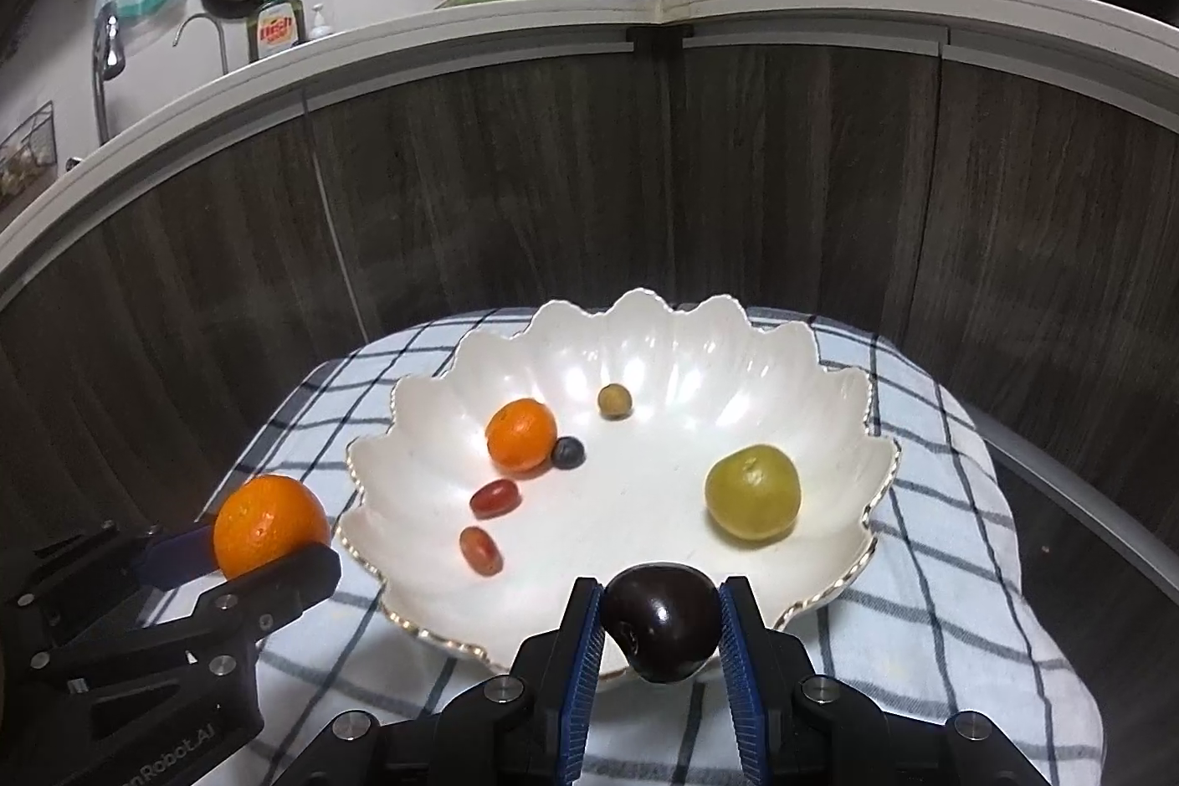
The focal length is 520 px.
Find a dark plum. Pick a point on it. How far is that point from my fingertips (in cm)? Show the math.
Where the fingertips would meet: at (664, 593), depth ≈ 12.9 cm
Dark plum: at (663, 622), depth ≈ 10.5 cm
Ahead = object depth - fingertip depth = 10.5 - 12.9 = -2.4 cm
Right of the fingertips ≈ 0.0 cm
Down from the fingertips ≈ 0.0 cm
Distance = √(ahead² + right² + down²) = √((-2.4)² + 0.0² + 0.0²) = 2.4 cm
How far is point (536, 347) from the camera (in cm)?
34.9
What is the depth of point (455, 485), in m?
0.298
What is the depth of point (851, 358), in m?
0.392
